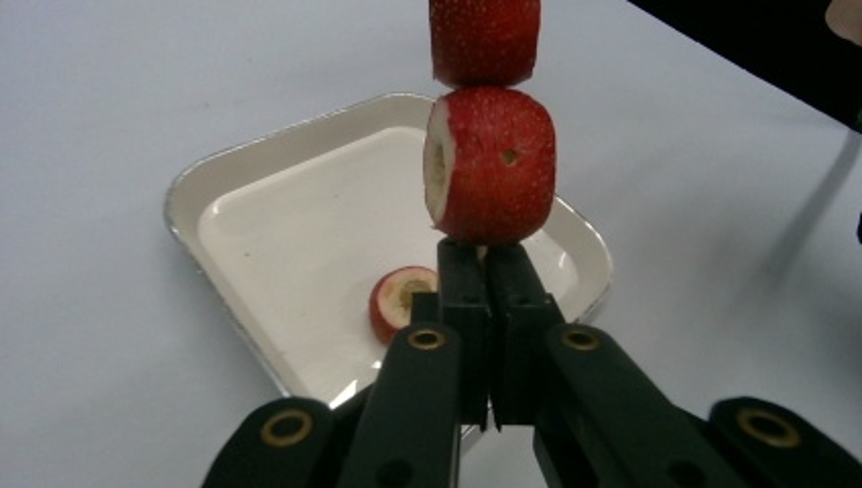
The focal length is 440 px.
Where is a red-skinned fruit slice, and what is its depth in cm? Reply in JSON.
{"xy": [407, 279], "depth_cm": 16.6}
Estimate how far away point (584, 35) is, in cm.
37.6
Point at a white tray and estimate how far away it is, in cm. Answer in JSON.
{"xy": [297, 218], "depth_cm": 19.6}
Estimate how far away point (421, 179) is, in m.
0.226
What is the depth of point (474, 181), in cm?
7.9
